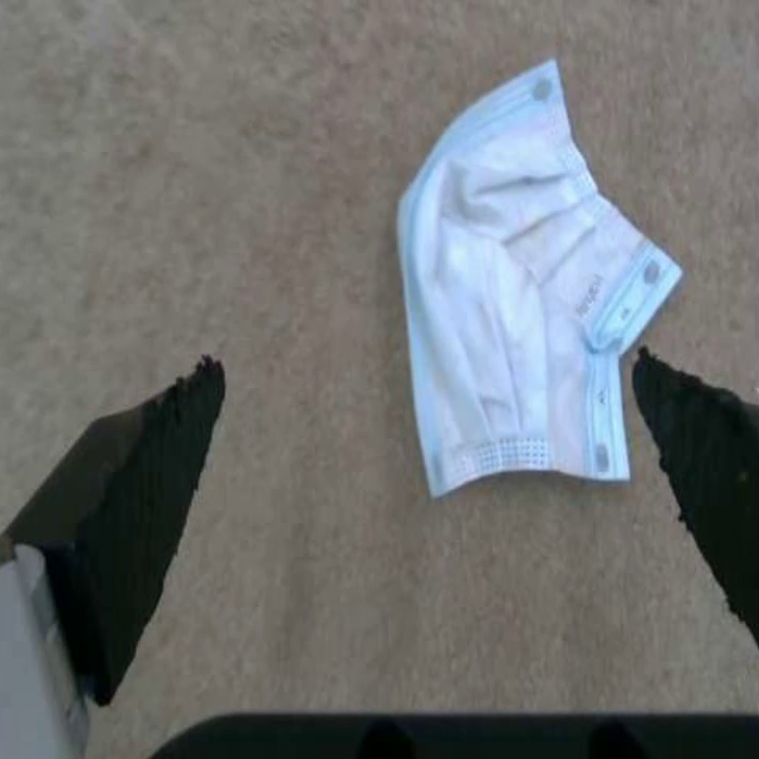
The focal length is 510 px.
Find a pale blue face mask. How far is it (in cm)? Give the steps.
Location: (533, 283)
Opposite edges: (405, 288), (673, 261)
Span in the image = √((673 − 405)² + (288 − 261)²) = 269 px
True span ≈ 11.3 cm
Depth = focal length × true span ÷ span in the image = 510 × 11.3 ÷ 269 = 21.4 cm
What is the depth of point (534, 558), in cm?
20.1
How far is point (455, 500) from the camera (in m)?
0.20
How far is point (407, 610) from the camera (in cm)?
19.5
